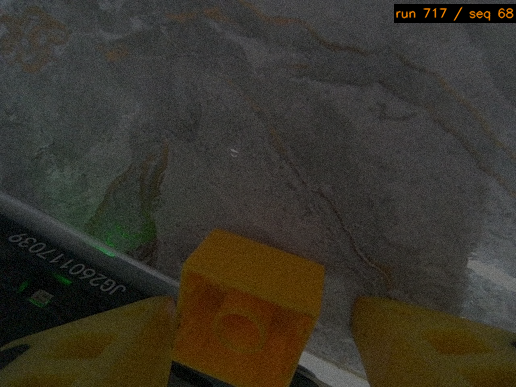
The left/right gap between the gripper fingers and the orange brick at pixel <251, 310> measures 0.4 cm left.
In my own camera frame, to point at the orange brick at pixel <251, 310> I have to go up.
